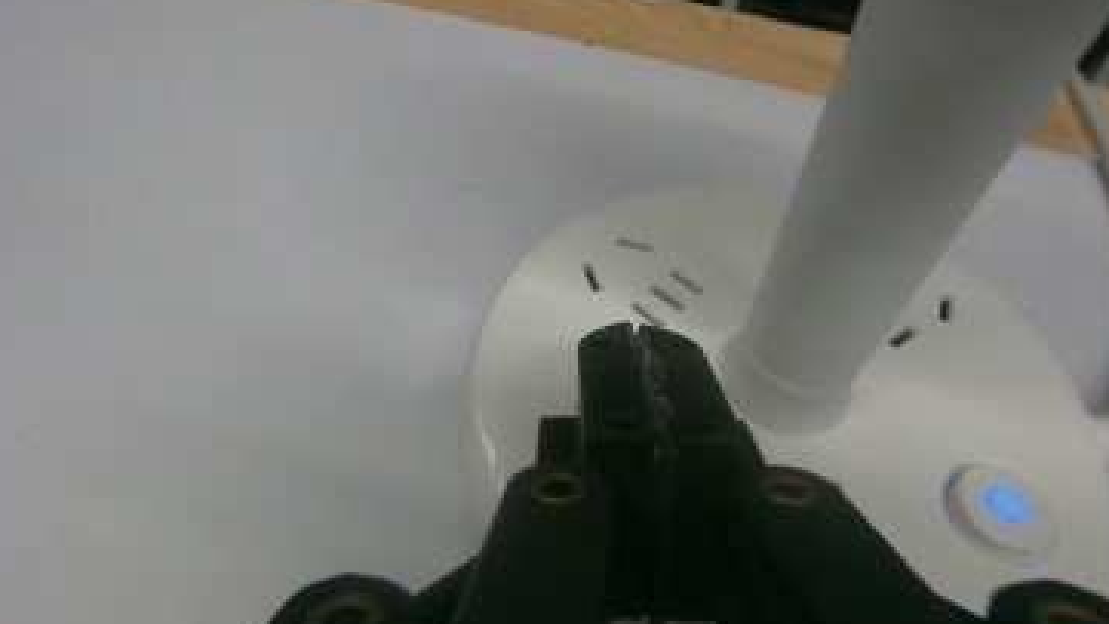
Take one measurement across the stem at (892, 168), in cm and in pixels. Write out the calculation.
Real size ≈ 2.2 cm
Opposite edges: (822, 122), (965, 217)
Size in the image = √((965 − 822)² + (217 − 122)²) = 172 px
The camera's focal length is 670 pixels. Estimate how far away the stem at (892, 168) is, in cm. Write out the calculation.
Distance from the camera = focal length × real size ÷ size in the image = 670 × 2.2 ÷ 172 = 8.6 cm
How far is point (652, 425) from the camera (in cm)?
7.8
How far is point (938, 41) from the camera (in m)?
0.067
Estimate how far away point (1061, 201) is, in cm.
21.4
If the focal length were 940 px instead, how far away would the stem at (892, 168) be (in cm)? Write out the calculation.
Distance from the camera = focal length × real size ÷ size in the image = 940 × 2.2 ÷ 172 = 12.0 cm
